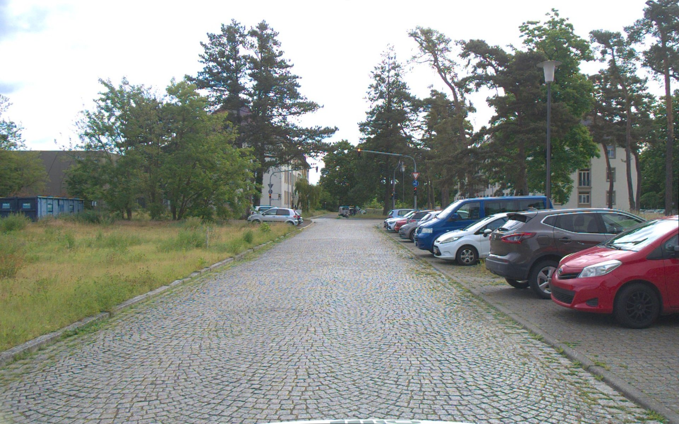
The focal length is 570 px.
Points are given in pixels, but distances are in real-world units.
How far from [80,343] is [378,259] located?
11631 millimetres

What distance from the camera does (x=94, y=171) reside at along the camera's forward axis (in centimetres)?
3993

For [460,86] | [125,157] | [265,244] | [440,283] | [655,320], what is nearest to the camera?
[655,320]

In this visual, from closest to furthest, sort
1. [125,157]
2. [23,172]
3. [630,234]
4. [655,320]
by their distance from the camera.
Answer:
[655,320] → [630,234] → [125,157] → [23,172]

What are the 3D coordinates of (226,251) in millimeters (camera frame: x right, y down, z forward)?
(-3887, 1324, 18670)

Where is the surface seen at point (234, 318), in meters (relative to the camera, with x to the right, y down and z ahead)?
(-1.59, 1.50, 8.16)

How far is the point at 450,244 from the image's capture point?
55.4 feet

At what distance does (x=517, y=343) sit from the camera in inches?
273

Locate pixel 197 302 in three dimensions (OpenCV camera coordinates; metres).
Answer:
(-2.49, 1.51, 9.59)

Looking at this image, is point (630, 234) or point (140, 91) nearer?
point (630, 234)

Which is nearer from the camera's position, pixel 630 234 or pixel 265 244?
pixel 630 234

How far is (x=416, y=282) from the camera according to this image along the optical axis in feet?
40.4

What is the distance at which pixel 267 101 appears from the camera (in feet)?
187

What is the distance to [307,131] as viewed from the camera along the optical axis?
63893mm

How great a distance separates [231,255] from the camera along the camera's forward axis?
18.0 meters

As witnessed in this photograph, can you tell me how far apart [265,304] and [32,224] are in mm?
26089

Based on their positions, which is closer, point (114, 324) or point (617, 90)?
point (114, 324)

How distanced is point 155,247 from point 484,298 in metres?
13.8

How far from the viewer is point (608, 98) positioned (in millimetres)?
75691

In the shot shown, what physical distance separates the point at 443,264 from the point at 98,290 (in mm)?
10200

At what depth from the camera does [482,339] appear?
702cm

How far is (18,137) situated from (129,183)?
122 ft

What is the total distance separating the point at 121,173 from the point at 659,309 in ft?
120
